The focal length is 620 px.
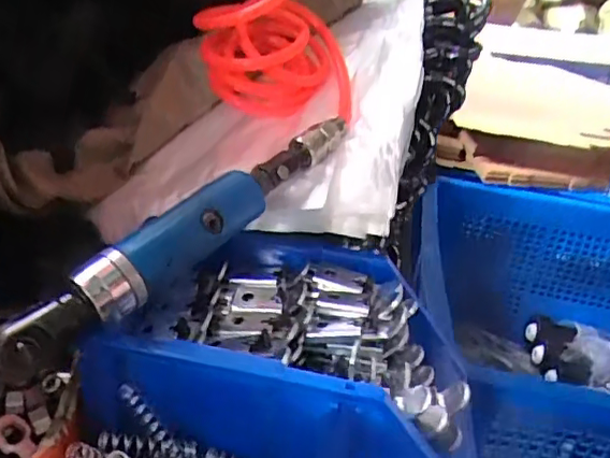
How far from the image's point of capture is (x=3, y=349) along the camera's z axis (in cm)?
28.8

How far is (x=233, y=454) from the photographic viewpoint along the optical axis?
0.357 m

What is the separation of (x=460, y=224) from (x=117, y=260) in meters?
0.873

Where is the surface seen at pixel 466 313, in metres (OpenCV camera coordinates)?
(0.290, 0.151, 1.124)

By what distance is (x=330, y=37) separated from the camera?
1.754 feet

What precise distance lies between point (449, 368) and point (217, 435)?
186 mm

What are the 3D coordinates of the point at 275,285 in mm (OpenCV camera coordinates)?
(-20, 38, 420)

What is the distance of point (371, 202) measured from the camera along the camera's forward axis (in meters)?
0.422

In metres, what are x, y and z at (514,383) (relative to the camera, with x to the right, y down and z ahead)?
(0.213, 0.156, 0.636)

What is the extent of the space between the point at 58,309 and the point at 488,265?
934 mm

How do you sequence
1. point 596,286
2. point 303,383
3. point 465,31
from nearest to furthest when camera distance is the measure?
1. point 303,383
2. point 465,31
3. point 596,286

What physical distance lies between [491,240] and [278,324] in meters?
0.800

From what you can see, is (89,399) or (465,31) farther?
(465,31)

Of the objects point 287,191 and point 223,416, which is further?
point 287,191

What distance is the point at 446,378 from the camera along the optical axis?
456mm

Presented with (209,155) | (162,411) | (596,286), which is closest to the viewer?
(162,411)

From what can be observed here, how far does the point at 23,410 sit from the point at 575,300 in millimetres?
1032

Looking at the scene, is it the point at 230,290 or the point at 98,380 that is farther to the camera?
the point at 230,290

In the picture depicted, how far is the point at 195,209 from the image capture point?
14.16 inches

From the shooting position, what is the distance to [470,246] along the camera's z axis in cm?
111.1

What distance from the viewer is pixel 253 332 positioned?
38.5cm

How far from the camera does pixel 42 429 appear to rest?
32.4cm

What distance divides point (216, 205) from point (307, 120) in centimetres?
16.2
